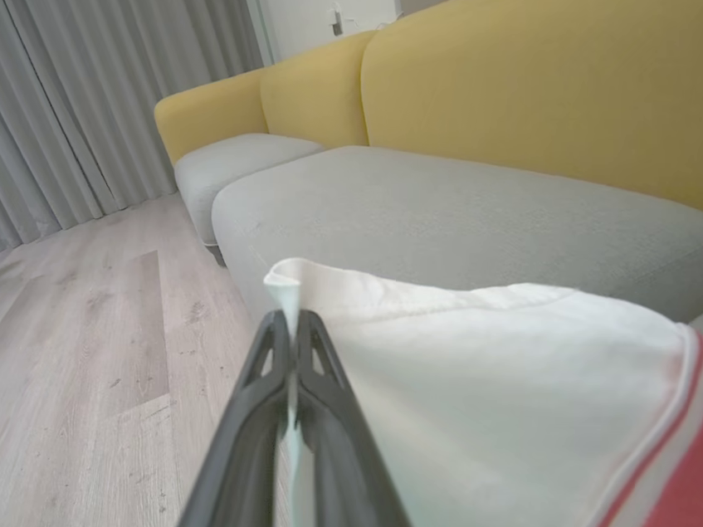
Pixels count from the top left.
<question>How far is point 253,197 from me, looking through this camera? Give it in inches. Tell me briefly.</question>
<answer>Relative to the camera, point 253,197 sits at a depth of 39.8 inches.</answer>
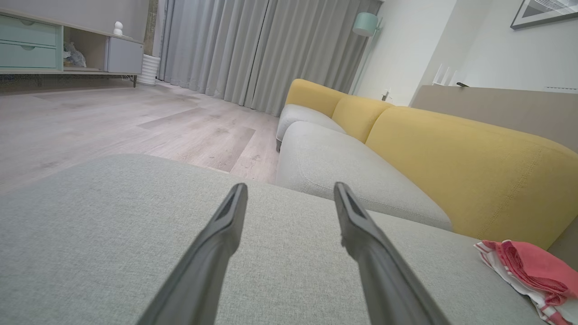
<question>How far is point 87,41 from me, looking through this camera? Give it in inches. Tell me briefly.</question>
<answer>Relative to the camera, point 87,41 sits at a depth of 73.1 inches.</answer>
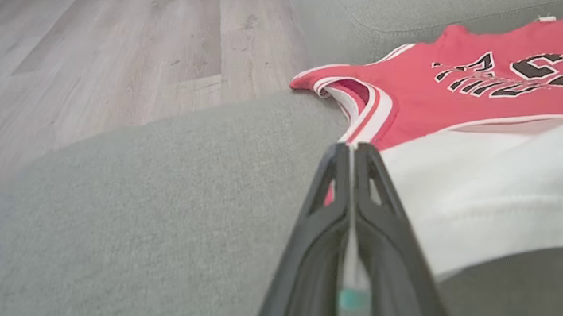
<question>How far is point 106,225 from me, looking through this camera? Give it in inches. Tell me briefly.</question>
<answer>Relative to the camera, point 106,225 sits at a depth of 11.5 inches.</answer>
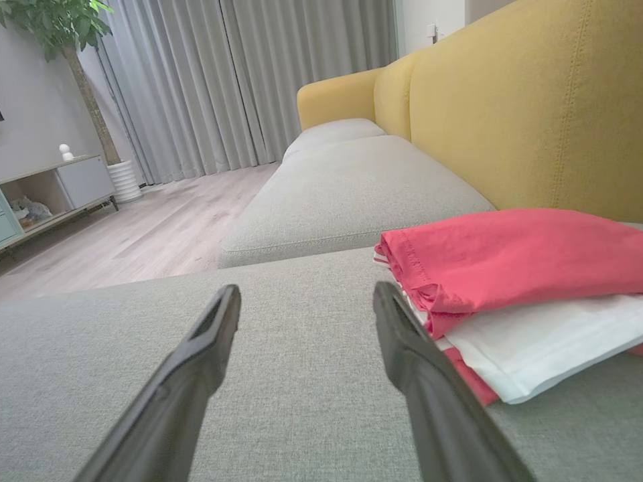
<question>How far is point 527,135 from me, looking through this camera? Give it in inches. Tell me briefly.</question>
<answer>Relative to the camera, point 527,135 sits at a depth of 22.0 inches.</answer>
